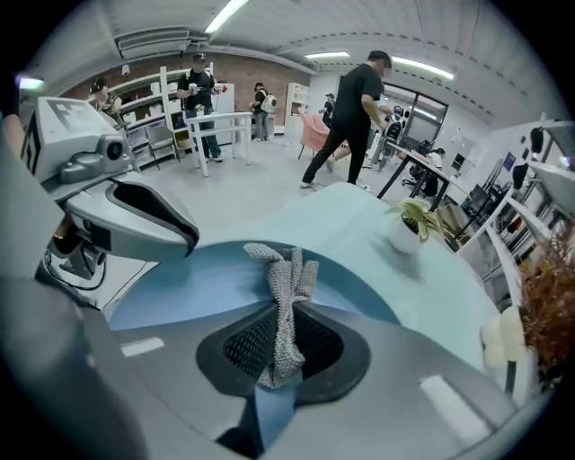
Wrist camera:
Q: does the camera sit more than 30 millimetres from pixel (256, 322)
A: Yes
Q: Looking at this photo, what's the depth of the grey knitted cloth located at (286, 269) in mm? Tell me briefly.
A: Somewhere near 107 millimetres.
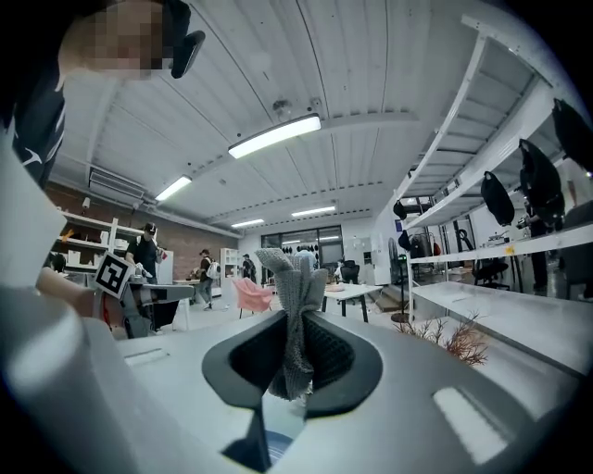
Q: does the camera sit more than 60 millimetres from the cloth located at (296, 305)
A: Yes
Q: Looking at this photo, what's the depth of pixel (305, 187) in mm? Tell me briefly.
A: Somewhere near 3269 millimetres.
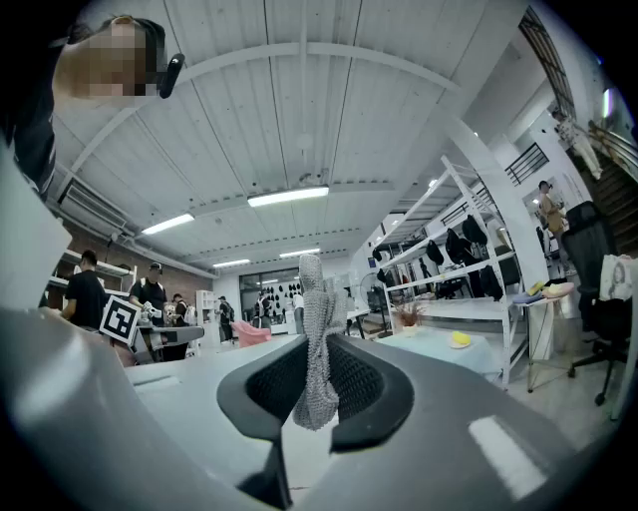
Q: does the camera sit more than 240 millimetres from the grey knitted cloth located at (315, 298)
A: No
Q: Looking at this photo, what's the depth of pixel (399, 240) in mm? Tell me briefly.
A: Somewhere near 2756 millimetres.
